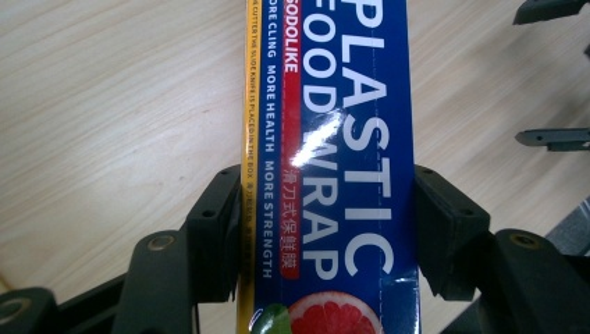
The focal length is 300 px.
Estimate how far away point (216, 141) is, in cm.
22.0
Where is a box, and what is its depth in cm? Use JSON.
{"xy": [334, 160], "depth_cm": 9.2}
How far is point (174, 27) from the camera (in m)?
0.213
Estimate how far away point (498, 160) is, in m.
0.277
